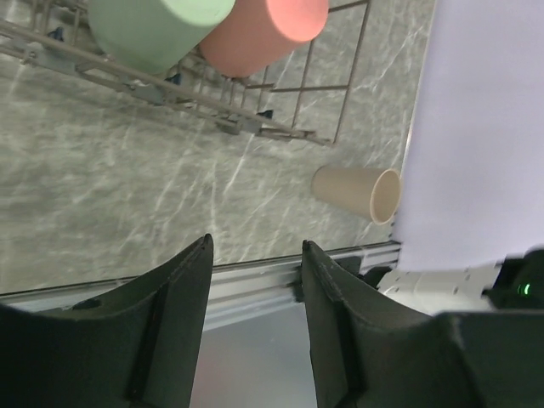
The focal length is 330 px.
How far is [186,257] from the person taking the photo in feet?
0.383

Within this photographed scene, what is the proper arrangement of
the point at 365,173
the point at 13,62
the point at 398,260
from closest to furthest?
1. the point at 13,62
2. the point at 365,173
3. the point at 398,260

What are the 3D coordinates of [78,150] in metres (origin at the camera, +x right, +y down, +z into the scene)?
(-0.195, -0.057, 0.334)

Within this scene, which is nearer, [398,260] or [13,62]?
[13,62]

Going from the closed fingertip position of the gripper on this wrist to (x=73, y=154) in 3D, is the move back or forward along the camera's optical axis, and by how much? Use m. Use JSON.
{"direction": "forward", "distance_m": 0.183}

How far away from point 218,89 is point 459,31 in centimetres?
65.3

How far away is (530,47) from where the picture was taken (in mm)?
661

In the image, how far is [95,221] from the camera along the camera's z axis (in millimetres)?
359

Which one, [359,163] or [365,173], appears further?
[359,163]

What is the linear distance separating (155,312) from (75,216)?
12.59 inches

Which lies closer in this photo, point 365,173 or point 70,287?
point 70,287

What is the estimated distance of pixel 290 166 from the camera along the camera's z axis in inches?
21.18

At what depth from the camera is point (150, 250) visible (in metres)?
0.408

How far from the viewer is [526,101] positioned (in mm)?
666

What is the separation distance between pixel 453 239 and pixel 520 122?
0.916 feet

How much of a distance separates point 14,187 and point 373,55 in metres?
0.599

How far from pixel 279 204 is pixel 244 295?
155 mm

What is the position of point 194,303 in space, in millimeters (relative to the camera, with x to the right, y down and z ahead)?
(-27, 34, 116)

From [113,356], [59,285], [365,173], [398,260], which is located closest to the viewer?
[113,356]

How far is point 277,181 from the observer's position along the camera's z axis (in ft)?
1.727

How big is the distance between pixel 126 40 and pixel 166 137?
5.69 inches

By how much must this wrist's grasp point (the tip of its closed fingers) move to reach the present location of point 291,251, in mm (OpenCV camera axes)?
(41, 61, 434)

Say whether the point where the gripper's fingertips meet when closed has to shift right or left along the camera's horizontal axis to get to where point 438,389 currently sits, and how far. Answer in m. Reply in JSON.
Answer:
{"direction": "right", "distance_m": 0.024}

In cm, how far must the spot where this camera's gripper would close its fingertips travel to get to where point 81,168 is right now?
27.4

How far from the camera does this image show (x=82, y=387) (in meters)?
0.055

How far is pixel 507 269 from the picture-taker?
37.2 cm

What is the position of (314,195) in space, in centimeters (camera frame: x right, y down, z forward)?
(7.8, -1.8, 59.1)
